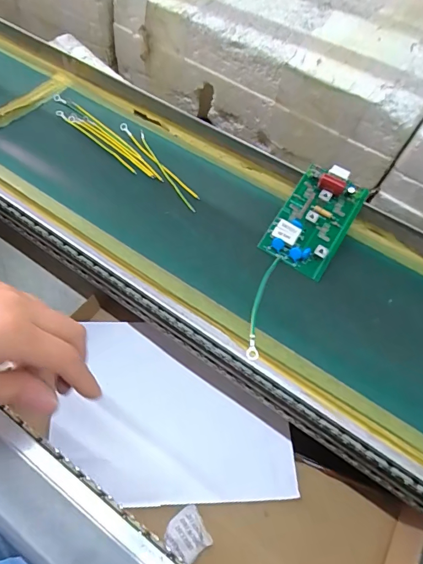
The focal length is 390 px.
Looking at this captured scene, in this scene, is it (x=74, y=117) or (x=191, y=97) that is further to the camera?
(x=191, y=97)

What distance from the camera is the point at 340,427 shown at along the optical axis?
12.38 inches

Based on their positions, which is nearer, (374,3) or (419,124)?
(419,124)

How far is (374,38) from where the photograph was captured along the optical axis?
488mm

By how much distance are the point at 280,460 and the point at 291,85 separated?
0.418 m

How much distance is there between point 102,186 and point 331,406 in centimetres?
29.1

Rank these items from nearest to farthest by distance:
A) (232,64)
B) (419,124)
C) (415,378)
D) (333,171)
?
1. (415,378)
2. (333,171)
3. (419,124)
4. (232,64)

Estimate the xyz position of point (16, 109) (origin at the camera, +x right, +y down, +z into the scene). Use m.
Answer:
(-0.237, -0.210, 0.437)

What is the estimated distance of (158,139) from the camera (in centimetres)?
44.5

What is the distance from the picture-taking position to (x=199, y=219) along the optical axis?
39.0 cm

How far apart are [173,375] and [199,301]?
112mm

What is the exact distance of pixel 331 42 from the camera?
1.546ft

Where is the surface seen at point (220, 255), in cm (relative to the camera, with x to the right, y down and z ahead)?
(0.7, -2.7, 37.5)

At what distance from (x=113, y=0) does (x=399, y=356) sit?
0.598 meters

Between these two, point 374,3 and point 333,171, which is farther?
point 374,3

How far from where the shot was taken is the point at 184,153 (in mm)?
438

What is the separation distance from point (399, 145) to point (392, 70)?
0.091 meters

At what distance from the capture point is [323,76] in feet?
1.435

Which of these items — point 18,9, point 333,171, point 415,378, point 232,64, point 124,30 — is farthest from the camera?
point 18,9

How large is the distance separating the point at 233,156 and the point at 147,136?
10.4cm

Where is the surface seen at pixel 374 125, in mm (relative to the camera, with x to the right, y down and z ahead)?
(188, -183, 448)

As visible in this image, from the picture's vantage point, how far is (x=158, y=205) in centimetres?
38.8

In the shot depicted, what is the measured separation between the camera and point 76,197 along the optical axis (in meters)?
0.376
